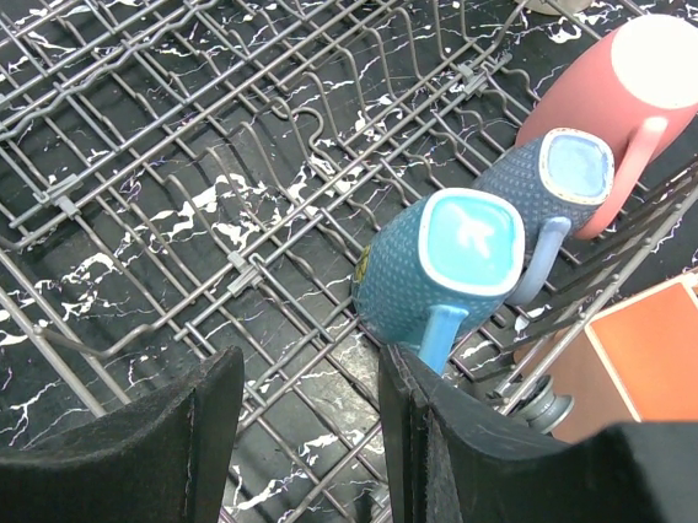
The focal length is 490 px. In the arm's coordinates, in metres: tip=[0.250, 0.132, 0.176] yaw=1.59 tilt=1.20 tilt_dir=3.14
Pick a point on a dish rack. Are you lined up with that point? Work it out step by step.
Dish rack: pixel (111, 154)
Where the gripper would land, going straight down: (305, 407)
Error right in the picture ≈ -0.136 m
Error up in the picture ≈ 0.169 m
Picture right, in the arm's axes = (cos(yaw), sin(yaw)) = (cos(1.59), sin(1.59)) = (-0.019, 1.000)
Picture up, in the arm's axes = (-sin(yaw), cos(yaw)) = (-1.000, -0.019)
Move = error right × picture right + error up × picture up = -0.136 × (-0.019, 1.000) + 0.169 × (-1.000, -0.019) = (-0.166, -0.139) m
New position = tip + move = (0.250, 0.132) + (-0.166, -0.139) = (0.084, -0.007) m
Distance to move = √((-0.166)² + (-0.139)²) = 0.217 m
Lined up (within 0.02 m)? 0.217 ≥ 0.02, so no
